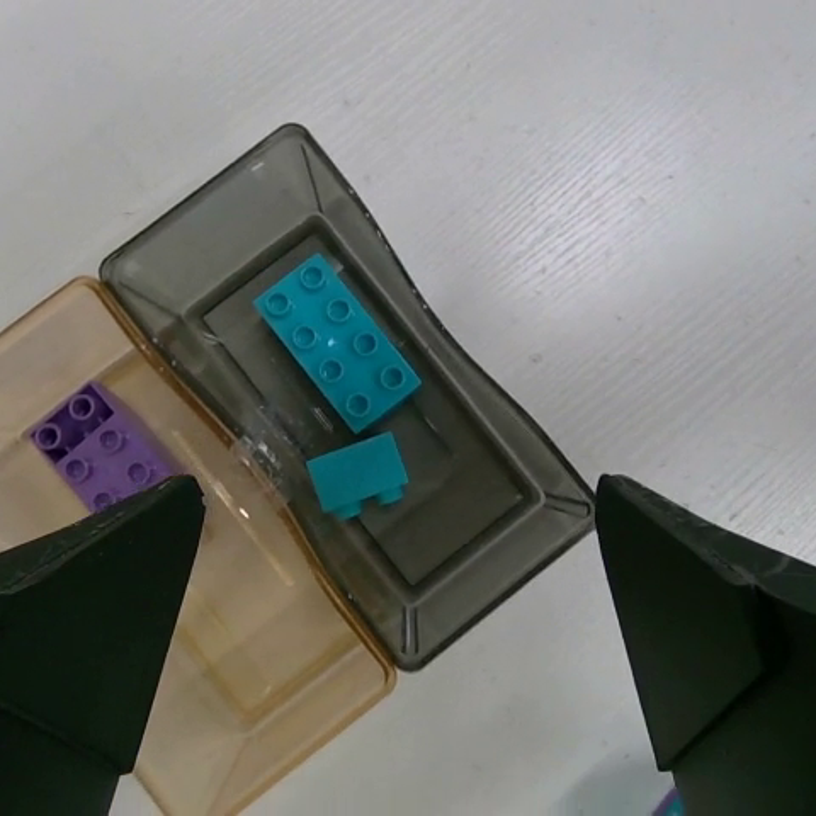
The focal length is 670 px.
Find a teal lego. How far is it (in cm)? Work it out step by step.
Position in the image: (322, 323)
Edges: (285, 277), (389, 410)
Apparent span = √((389 − 285)² + (410 − 277)²) = 169 px
Real span ≈ 6.3 cm
Depth = focal length × real span ÷ apparent span = 670 × 6.3 ÷ 169 = 25.0 cm
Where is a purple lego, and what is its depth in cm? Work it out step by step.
Position in the image: (99, 449)
Edges: (66, 482), (138, 422)
Apparent span = √((138 − 66)² + (482 − 422)²) = 94 px
Real span ≈ 3.3 cm
Depth = focal length × real span ÷ apparent span = 670 × 3.3 ÷ 94 = 23.5 cm
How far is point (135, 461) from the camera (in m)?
0.238
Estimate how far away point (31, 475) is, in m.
0.261
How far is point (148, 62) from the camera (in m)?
0.273
